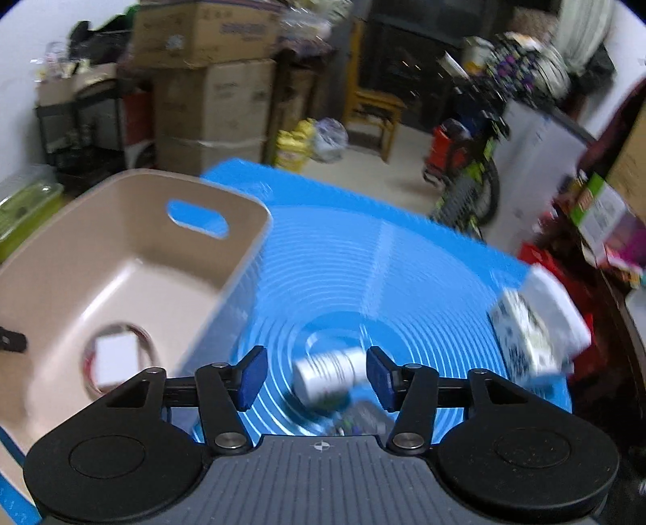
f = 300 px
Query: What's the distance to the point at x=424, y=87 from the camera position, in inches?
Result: 96 inches.
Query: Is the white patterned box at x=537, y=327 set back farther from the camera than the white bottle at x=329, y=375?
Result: Yes.
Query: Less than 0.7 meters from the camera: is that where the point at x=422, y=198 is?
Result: No.
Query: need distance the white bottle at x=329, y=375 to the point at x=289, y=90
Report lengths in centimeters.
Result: 140 centimeters.
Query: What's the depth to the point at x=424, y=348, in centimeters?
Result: 34 centimeters.
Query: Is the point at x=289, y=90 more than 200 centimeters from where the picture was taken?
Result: No.
